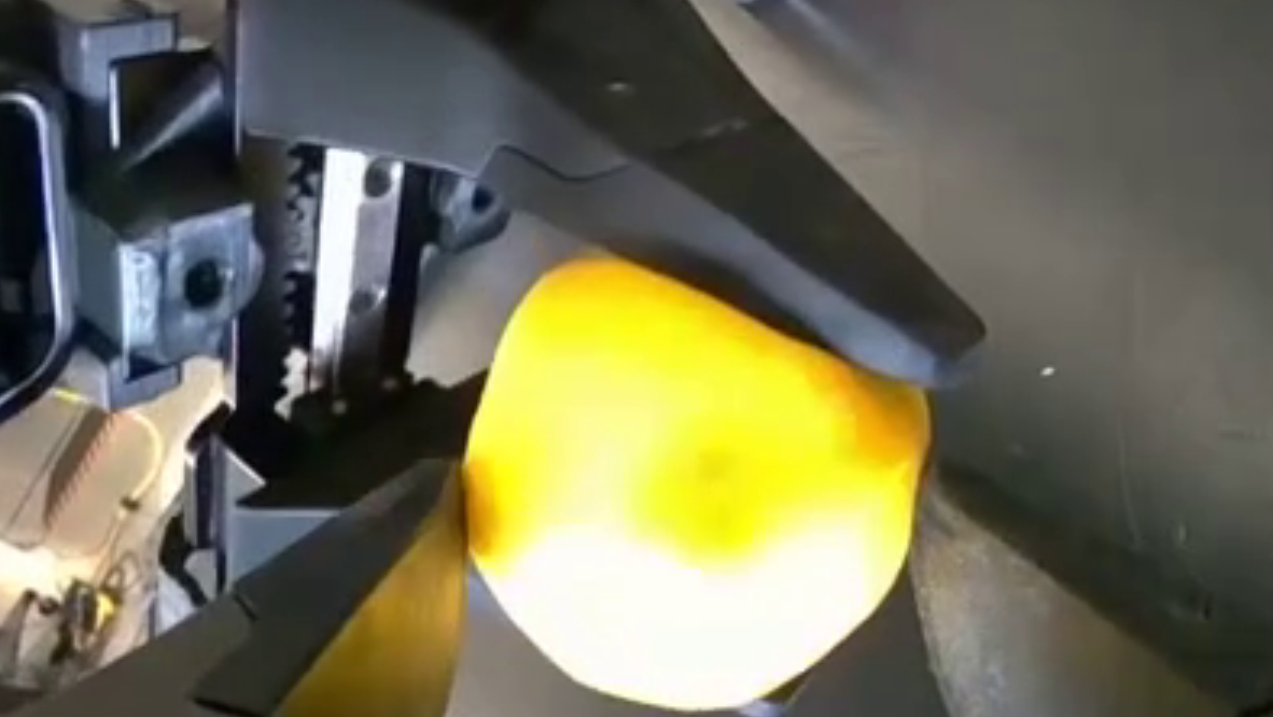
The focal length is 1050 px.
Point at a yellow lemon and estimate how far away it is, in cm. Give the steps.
Pixel: (696, 457)
Endpoints: (476, 413), (883, 596)
Size in pixels = √((883 − 476)² + (596 − 413)²) = 446 px
Physical size ≈ 4.4 cm
Depth = focal length × physical size / size in pixels = 1050 × 4.4 / 446 = 10.4 cm
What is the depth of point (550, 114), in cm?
10.6
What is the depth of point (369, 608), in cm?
7.2
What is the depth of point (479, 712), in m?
0.373
